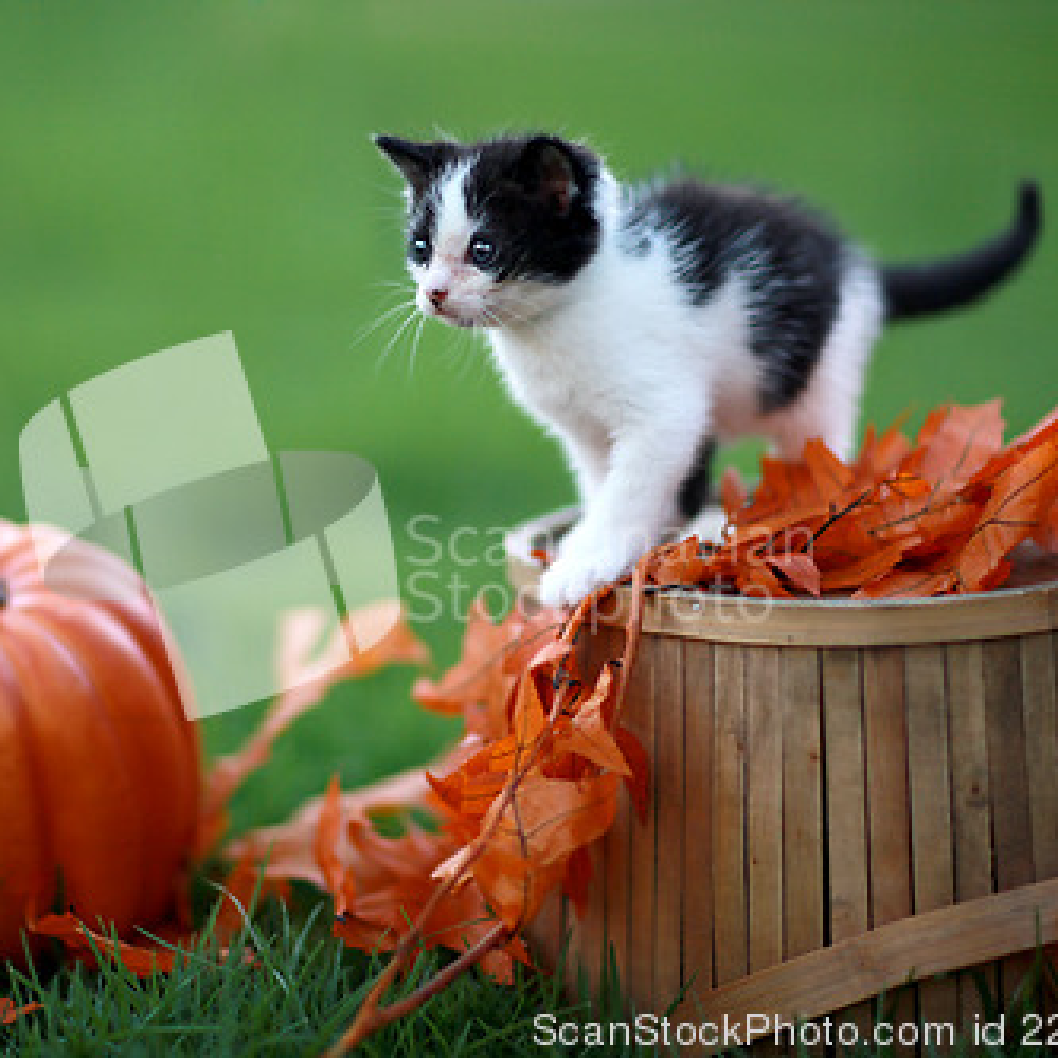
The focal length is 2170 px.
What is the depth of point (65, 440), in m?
0.928
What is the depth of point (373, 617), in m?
0.975
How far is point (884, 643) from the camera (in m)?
0.694
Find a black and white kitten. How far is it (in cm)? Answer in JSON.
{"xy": [656, 322], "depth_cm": 79.2}
